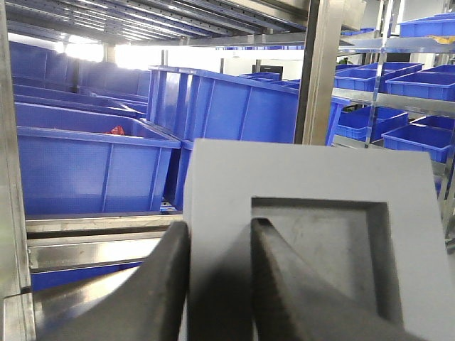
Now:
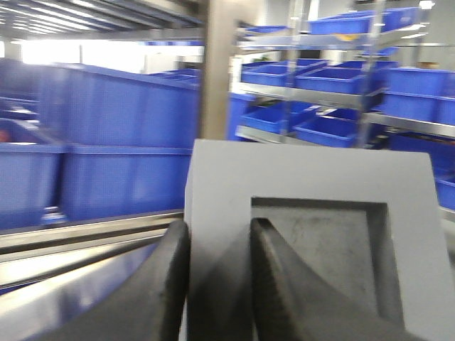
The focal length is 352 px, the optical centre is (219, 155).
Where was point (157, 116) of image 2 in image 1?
[256, 118]
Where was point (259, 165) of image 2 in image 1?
moved
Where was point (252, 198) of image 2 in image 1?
moved
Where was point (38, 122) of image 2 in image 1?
[146, 120]
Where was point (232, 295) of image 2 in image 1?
moved
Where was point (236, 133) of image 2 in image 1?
[329, 138]
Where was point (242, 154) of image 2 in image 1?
moved
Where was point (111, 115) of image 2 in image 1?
[216, 116]
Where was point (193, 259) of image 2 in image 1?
moved
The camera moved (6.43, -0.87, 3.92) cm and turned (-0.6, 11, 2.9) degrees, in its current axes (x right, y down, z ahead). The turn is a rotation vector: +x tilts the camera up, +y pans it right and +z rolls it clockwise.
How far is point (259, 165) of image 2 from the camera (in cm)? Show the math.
In image 1: it moved, so can't triangulate
Depth by eye ≈ 12.9 cm
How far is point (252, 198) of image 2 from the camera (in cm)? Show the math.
In image 1: it moved, so can't triangulate
Depth by eye ≈ 12.5 cm
